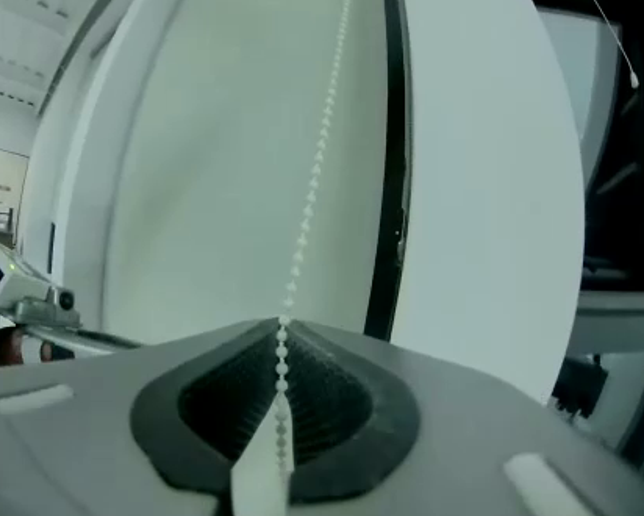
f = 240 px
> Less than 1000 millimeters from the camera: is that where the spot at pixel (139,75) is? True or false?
True.
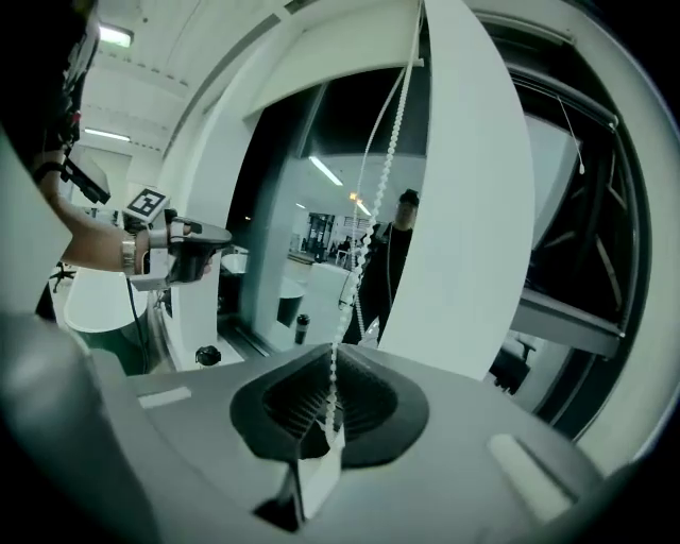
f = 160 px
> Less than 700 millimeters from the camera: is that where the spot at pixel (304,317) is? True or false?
False.
